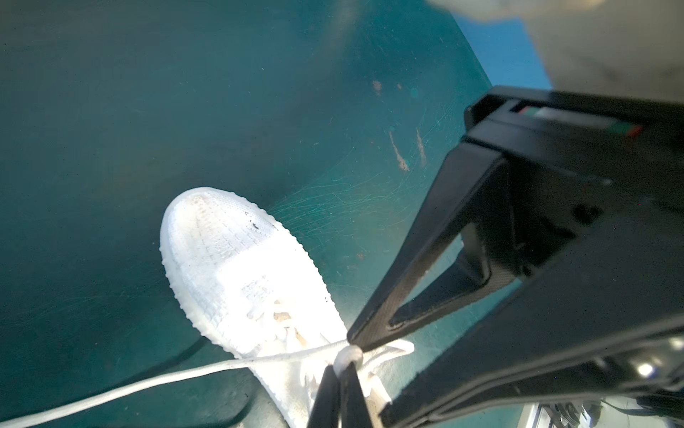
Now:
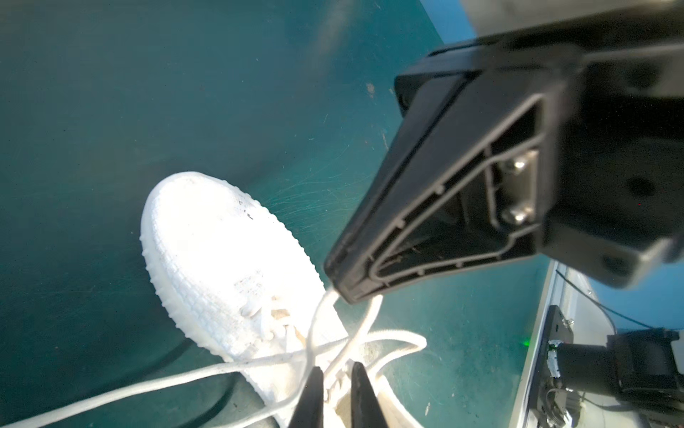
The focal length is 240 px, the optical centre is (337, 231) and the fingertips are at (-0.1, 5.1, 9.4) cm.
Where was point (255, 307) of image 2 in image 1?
[259, 311]
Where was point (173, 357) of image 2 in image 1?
[191, 352]
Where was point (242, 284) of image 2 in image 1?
[249, 288]
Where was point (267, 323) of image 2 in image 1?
[270, 325]
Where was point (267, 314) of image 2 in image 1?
[270, 317]
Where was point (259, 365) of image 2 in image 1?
[263, 363]
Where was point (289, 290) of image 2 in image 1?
[292, 293]
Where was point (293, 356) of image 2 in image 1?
[292, 356]
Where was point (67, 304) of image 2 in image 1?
[102, 306]
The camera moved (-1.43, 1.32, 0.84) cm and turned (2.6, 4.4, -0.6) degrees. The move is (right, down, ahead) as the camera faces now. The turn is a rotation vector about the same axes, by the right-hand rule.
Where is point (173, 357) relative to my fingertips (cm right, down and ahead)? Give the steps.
Same point in image 1: (191, 352)
Lens distortion: small, but non-square pixels can throw off triangulation
Depth by eye ~ 15.0 cm
Right of the camera ~ -10.3 cm
Down from the camera ~ 7.3 cm
From the fingertips = (right, down, depth) - fingertips = (-10.3, 7.3, 15.0) - (-0.1, 5.1, 9.4) = (-10.2, 2.2, 5.6) cm
Is that point where the fingertips would close? no
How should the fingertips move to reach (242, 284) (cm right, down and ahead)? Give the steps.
Same point in image 1: (249, 288)
Lens distortion: small
Corrected for the turn = (249, 288) rotated by (-2.6, -4.4, 0.6) degrees = (226, 301)
Disparity in y = 301 - 284 = 17 px
Pixels from centre = 301 - 231 = 70 px
Depth = (focal length * move down - pixels from centre * move ahead) / disparity = (240 * 1.32 - 70 * 0.84) / 17 = (316.8 - 58.8) / 17 = 258 / 17 = 15.2 cm
Right of the camera ~ -6.0 cm
Down from the camera ~ 3.1 cm
From the fingertips = (right, down, depth) - fingertips = (-6.0, 3.1, 15.2) - (-0.1, 5.1, 9.4) = (-5.9, -2.0, 5.8) cm
Is that point where the fingertips would close? no
